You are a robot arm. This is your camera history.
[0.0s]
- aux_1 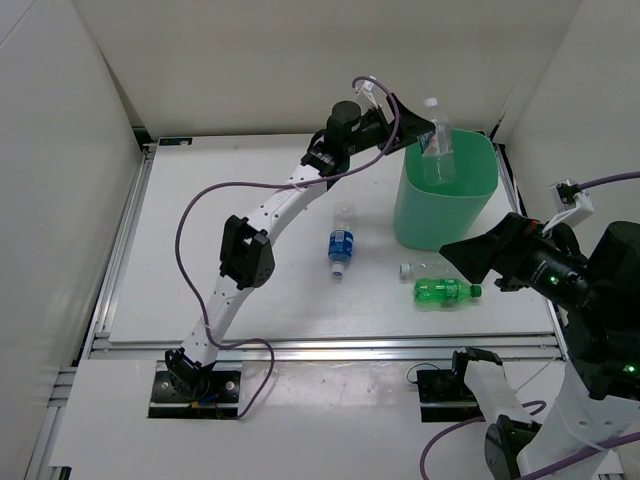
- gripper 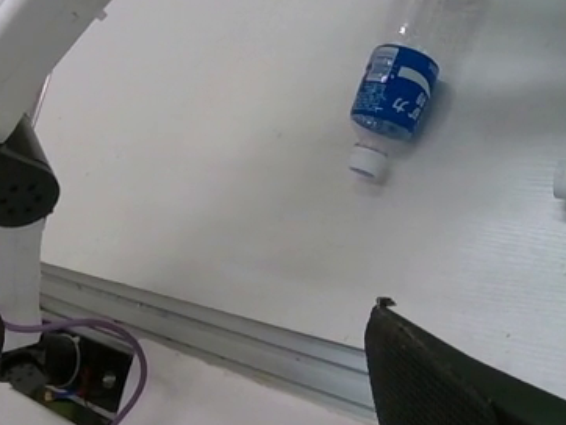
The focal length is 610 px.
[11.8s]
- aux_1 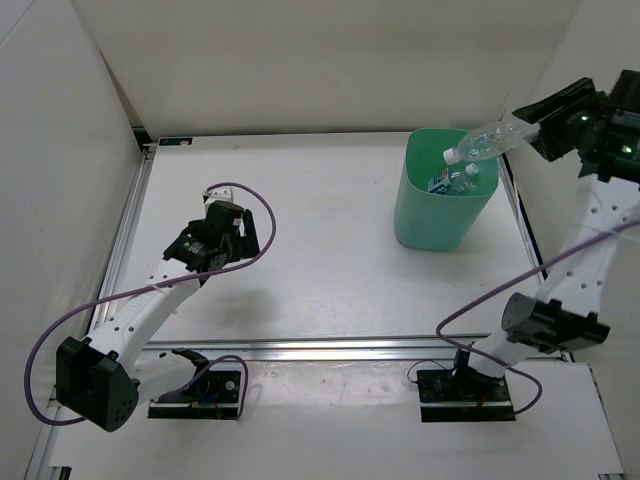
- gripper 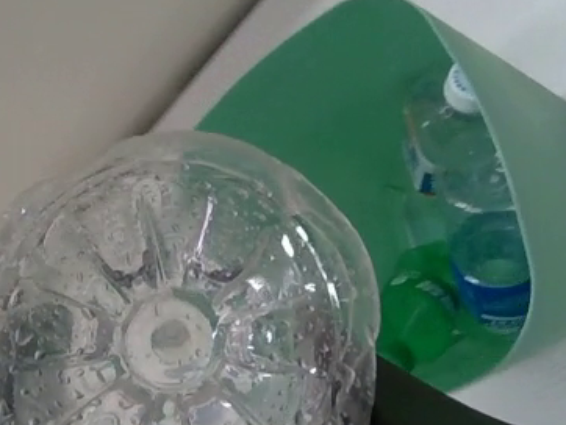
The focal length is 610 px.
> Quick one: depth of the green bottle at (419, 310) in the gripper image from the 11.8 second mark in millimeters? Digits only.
503
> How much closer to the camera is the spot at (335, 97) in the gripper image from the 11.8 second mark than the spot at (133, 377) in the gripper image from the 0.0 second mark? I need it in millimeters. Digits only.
268
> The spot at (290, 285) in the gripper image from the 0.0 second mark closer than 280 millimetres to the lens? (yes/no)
No
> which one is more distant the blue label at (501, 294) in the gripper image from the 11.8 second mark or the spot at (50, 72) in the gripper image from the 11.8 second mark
spot at (50, 72) in the gripper image from the 11.8 second mark
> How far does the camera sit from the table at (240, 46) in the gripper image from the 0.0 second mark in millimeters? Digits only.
749
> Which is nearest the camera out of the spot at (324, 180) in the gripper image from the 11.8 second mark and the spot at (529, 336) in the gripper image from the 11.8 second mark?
spot at (529, 336) in the gripper image from the 11.8 second mark
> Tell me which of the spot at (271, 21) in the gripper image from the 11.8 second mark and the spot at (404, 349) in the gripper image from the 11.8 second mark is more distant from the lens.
spot at (271, 21) in the gripper image from the 11.8 second mark
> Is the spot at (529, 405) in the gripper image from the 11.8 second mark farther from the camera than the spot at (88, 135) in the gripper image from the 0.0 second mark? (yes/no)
No
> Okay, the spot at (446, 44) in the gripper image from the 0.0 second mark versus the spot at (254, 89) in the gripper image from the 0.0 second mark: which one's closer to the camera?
spot at (446, 44) in the gripper image from the 0.0 second mark
